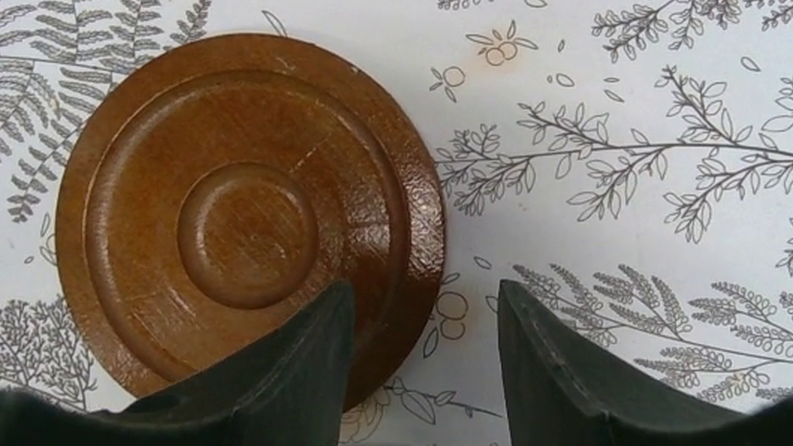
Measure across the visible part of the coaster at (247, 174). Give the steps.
Physical span ≈ 10.8 cm
Edges: (57, 207), (444, 229)
Span in pixels = √((444 - 57)² + (229 - 207)²) = 388 px
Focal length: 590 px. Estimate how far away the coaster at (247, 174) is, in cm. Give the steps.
Depth = focal length × physical span / span in pixels = 590 × 10.8 / 388 = 16.4 cm
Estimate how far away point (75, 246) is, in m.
0.163
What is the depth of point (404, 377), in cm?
16.6
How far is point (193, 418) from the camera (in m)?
0.066
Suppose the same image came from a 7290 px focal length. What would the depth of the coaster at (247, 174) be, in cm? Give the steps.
Depth = focal length × physical span / span in pixels = 7290 × 10.8 / 388 = 202.9 cm
